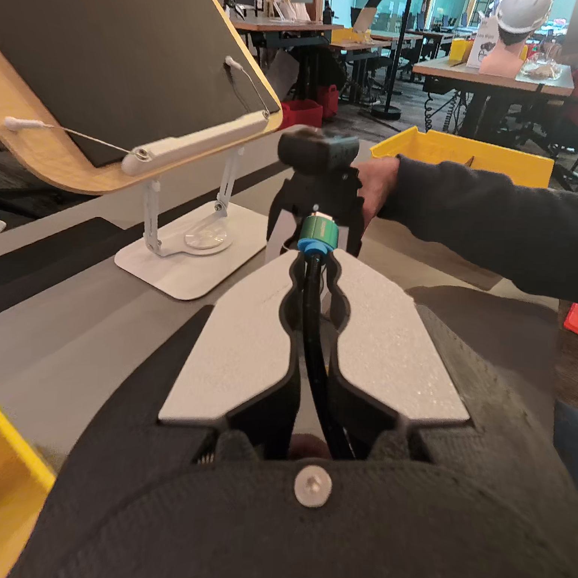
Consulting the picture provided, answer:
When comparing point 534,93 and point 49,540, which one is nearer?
point 49,540

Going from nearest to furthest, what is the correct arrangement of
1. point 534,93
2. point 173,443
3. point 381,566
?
point 381,566, point 173,443, point 534,93

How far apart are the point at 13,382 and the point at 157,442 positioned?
0.36m

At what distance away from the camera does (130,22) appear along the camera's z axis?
335mm

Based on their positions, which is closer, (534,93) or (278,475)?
(278,475)

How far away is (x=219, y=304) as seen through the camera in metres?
0.10

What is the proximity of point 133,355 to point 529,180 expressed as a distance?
0.73 metres

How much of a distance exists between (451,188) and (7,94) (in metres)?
0.42

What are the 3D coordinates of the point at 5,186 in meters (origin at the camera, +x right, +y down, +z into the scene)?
(-1.767, -0.647, 2.034)

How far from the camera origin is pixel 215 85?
0.39m

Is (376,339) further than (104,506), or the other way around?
(376,339)

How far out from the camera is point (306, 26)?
2193 millimetres

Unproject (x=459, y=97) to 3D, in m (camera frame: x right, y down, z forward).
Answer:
(1.760, -1.976, 2.883)

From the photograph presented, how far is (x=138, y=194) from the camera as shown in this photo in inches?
23.79

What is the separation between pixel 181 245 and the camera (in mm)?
477

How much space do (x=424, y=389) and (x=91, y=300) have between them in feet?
1.43

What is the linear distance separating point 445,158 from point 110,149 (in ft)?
2.07

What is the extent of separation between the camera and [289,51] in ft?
10.45

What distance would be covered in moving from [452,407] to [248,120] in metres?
0.41

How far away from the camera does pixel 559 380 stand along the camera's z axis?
1.06m

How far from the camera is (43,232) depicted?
509 mm

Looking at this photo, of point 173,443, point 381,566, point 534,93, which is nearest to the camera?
point 381,566

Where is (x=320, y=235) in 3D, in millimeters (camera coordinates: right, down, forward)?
(16, -26, 145)
